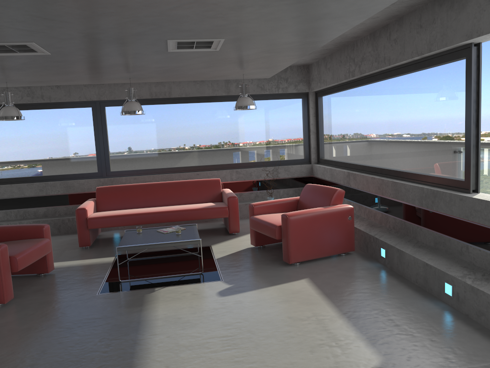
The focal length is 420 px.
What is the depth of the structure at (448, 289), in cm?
398.0
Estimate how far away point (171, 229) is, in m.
5.86
